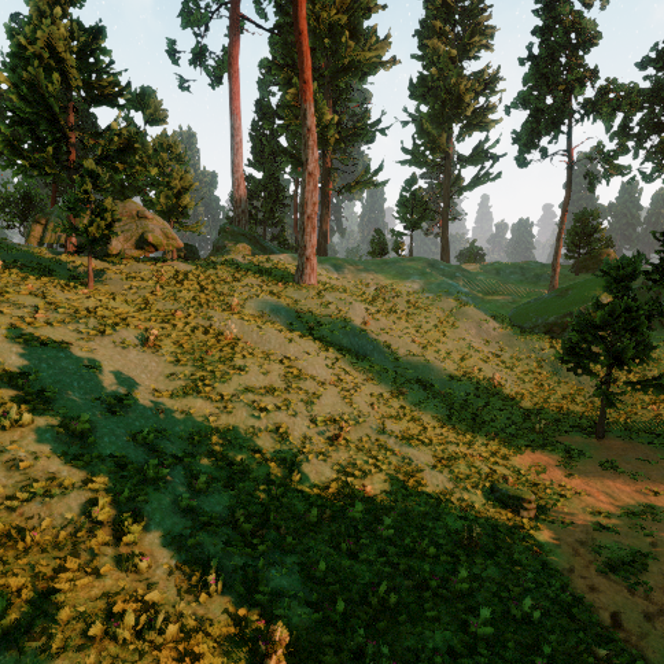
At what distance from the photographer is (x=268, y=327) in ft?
73.1

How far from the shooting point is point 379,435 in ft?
57.2

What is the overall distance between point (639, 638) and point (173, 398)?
14536mm

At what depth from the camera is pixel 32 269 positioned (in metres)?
22.3

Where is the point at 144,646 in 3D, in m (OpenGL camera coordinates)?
(-2.87, -4.83, -6.20)

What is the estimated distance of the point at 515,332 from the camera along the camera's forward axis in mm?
33058

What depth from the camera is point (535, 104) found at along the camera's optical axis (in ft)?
120

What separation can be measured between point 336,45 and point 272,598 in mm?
55612

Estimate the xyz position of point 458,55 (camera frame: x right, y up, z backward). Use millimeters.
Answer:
(15214, 33462, -57444)

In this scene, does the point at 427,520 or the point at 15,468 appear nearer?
the point at 15,468

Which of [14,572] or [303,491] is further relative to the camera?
[303,491]

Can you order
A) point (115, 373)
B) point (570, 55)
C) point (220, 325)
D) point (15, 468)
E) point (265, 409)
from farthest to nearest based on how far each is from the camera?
point (570, 55)
point (220, 325)
point (265, 409)
point (115, 373)
point (15, 468)

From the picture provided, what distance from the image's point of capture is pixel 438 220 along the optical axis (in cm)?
7277

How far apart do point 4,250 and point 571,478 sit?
98.4 feet

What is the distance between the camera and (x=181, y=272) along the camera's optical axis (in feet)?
96.7

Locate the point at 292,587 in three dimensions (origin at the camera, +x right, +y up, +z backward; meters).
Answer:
(-0.86, -5.53, -9.04)

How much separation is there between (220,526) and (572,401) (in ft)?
74.5

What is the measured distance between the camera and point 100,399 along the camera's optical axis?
12554mm

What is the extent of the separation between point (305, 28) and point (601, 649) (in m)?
34.3

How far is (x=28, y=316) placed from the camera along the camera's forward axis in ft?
48.9

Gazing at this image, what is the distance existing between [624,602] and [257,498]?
10.3m

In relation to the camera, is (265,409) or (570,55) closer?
(265,409)

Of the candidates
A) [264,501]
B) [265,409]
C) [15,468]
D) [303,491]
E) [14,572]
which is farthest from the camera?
[265,409]
